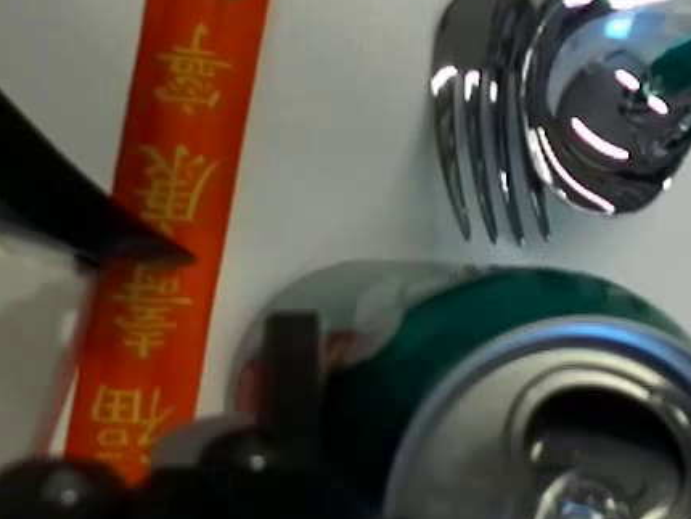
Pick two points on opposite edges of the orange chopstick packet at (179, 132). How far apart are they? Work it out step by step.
Physical span ≈ 2.8 cm
Edges: (125, 122), (243, 144)
Span in the image = √((243 − 125)² + (144 − 122)²) = 120 px
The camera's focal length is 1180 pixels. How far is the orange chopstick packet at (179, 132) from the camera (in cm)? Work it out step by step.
Depth = focal length × physical span ÷ span in the image = 1180 × 2.8 ÷ 120 = 27.5 cm
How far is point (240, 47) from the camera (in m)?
0.276
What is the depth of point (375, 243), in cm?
28.5
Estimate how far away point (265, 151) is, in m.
0.280
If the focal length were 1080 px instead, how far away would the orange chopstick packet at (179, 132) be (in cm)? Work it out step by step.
Depth = focal length × physical span ÷ span in the image = 1080 × 2.8 ÷ 120 = 25.2 cm
